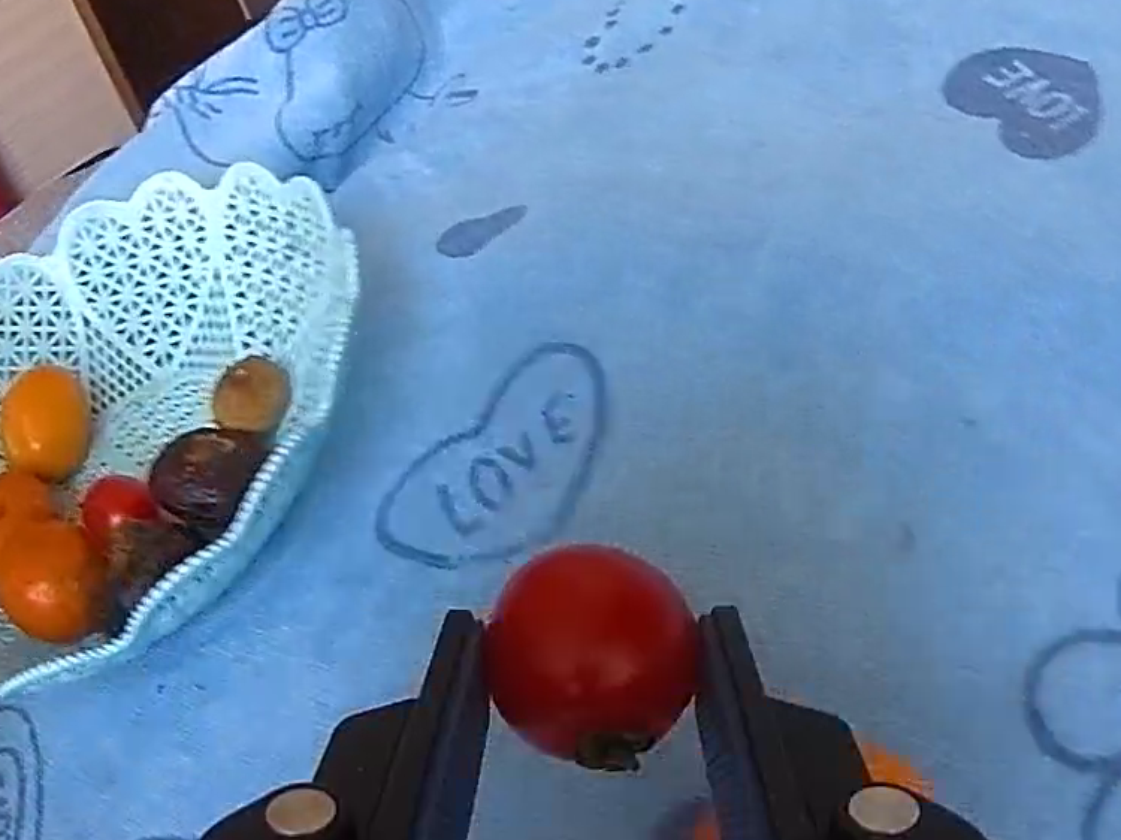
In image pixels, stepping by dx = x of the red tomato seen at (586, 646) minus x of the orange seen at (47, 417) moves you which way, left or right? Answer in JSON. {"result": "right"}
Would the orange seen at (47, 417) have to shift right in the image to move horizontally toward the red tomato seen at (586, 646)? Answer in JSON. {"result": "yes"}
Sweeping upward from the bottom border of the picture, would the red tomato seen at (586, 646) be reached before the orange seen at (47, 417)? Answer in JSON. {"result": "yes"}
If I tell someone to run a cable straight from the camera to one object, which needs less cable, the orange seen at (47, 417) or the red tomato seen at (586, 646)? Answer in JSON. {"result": "the red tomato"}
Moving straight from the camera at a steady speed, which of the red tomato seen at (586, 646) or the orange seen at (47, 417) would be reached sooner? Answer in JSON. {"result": "the red tomato"}
